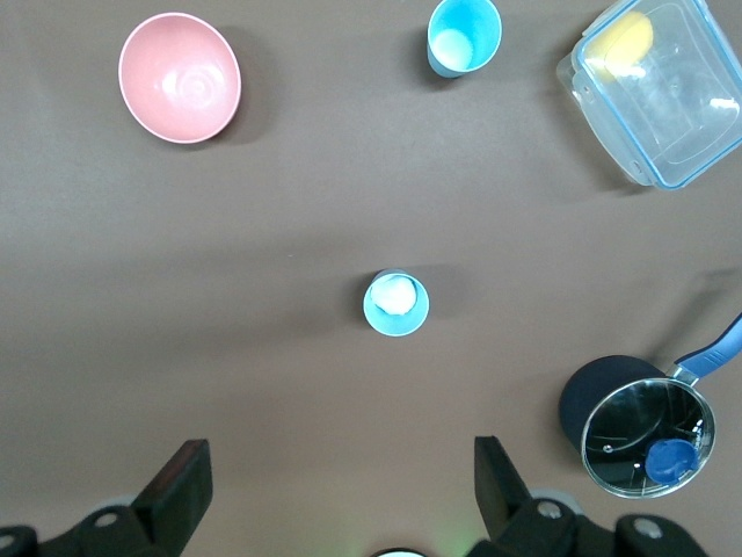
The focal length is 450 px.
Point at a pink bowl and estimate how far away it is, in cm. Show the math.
Pixel: (179, 70)
Edges: (137, 120), (221, 36)
Size in pixels = sqrt((221 - 137)^2 + (120 - 36)^2) = 119 px
Physical size: about 13.3 cm
Depth = focal length * physical size / size in pixels = 450 * 13.3 / 119 = 50.3 cm
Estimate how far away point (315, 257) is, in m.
0.588
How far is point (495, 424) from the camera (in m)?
0.646
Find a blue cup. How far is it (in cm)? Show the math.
Pixel: (465, 28)
Edges: (428, 38), (500, 38)
Size in pixels = 500 - 428 = 72 px
Physical size: about 8.3 cm
Depth = focal length * physical size / size in pixels = 450 * 8.3 / 72 = 51.9 cm
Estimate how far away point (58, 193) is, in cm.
56.6
